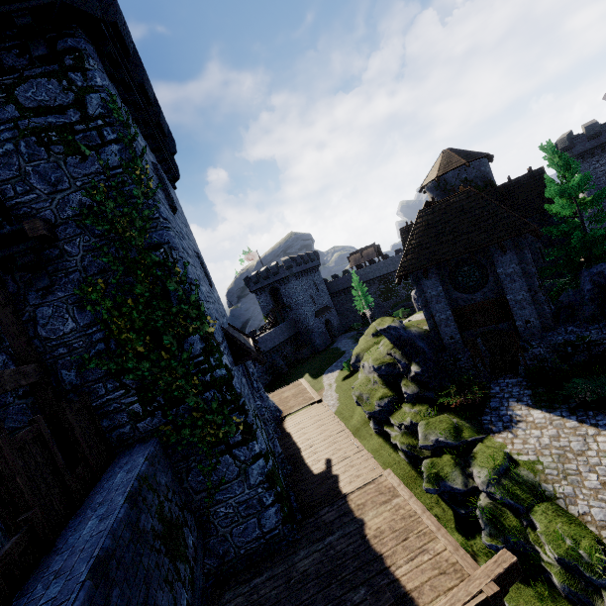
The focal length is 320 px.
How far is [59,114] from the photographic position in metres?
7.53

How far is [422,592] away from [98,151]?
1155 centimetres

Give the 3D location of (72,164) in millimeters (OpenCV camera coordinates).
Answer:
(-5407, -3246, 7565)

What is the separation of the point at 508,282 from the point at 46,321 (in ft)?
61.9

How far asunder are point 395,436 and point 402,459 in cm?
134

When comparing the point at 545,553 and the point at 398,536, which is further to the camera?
the point at 545,553

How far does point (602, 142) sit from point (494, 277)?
3980cm

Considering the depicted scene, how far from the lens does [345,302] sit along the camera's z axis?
221ft

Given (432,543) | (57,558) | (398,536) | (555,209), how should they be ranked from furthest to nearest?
1. (555,209)
2. (398,536)
3. (432,543)
4. (57,558)

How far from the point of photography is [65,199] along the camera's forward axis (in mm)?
7523

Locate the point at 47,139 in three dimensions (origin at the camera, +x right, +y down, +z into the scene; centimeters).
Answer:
(-593, -380, 748)

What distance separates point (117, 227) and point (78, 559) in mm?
6464

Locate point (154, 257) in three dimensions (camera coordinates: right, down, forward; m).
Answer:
(-3.61, -1.10, 7.80)

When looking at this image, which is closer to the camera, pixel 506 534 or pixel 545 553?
pixel 545 553

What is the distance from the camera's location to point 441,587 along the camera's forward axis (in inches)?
224

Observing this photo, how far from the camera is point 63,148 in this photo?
7.54m

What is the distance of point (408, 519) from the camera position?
24.2 feet

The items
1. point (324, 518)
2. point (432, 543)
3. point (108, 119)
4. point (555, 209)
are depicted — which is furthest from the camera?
point (555, 209)

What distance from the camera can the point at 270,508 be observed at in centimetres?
827

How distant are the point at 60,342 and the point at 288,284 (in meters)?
49.2

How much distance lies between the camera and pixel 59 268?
24.5 ft

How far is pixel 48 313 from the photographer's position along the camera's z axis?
7413mm

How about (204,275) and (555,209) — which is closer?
(204,275)
